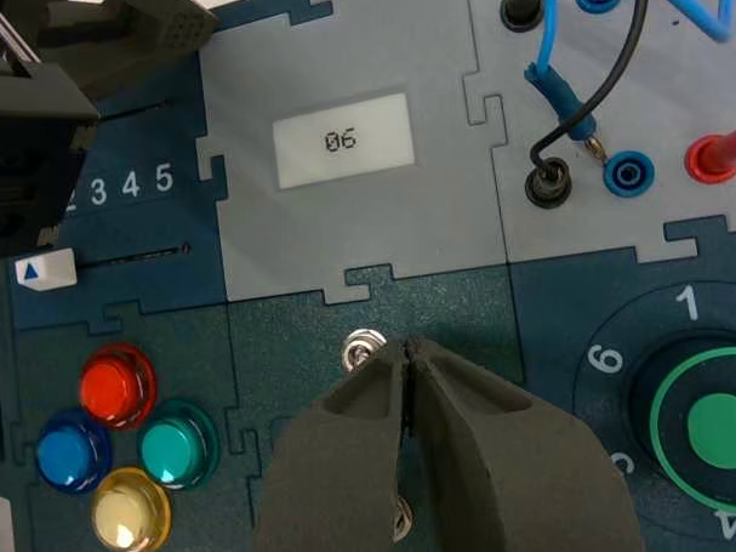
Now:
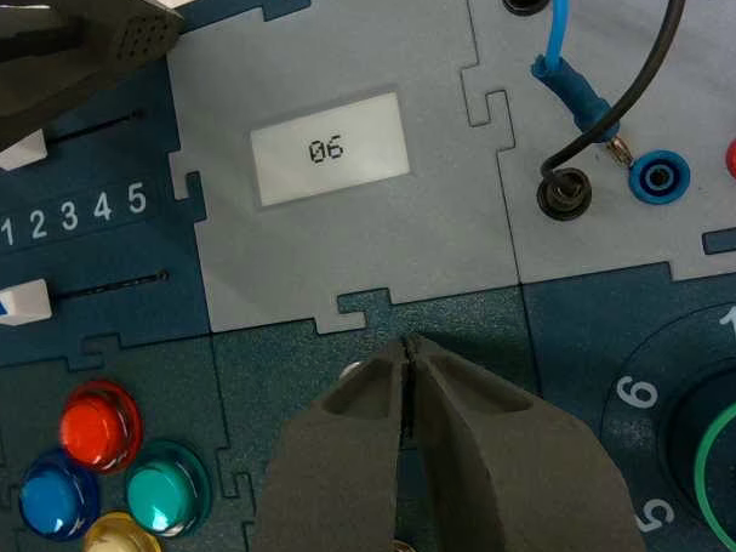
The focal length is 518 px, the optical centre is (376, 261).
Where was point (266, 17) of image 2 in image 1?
[292, 22]
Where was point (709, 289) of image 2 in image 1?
[668, 270]
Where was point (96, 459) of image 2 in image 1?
[111, 416]
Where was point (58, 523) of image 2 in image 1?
[71, 477]
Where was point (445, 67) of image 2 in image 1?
[449, 73]
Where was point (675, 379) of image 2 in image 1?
[638, 347]
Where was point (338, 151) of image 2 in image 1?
[352, 142]
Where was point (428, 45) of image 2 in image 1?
[435, 53]
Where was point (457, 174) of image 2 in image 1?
[456, 165]
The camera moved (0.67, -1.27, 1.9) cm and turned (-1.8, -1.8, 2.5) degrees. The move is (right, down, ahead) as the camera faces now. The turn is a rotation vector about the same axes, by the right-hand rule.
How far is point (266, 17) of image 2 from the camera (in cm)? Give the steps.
Match in image 1: (292, 22)
Lens distortion: small
With the camera's turn undone = (292, 22) rotated by (1.8, 1.8, -2.5) degrees = (297, 7)
Disparity in x = 297 - 266 = 31 px
Pixels from centre = 297 - 376 = -79 px
Depth = (focal length * move right - pixels from centre * move ahead) / disparity = (518 * 0.67 - (-79) * 1.9) / 31 = (347.06 - (-150.1)) / 31 = 497.16 / 31 = 16.0 cm
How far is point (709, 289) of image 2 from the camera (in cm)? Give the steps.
Match in image 1: (668, 270)
Lens distortion: small
With the camera's turn undone = (668, 270) rotated by (1.8, 1.8, -2.5) degrees = (690, 240)
Disparity in y = 240 - 289 = -49 px
Pixels from centre = 240 - 261 = -21 px
Depth = (focal length * move down - pixels from centre * move ahead) / disparity = (518 * (-1.27) - (-21) * 1.9) / (-49) = (-657.86 - (-39.9)) / (-49) = -617.96 / (-49) = 12.6 cm
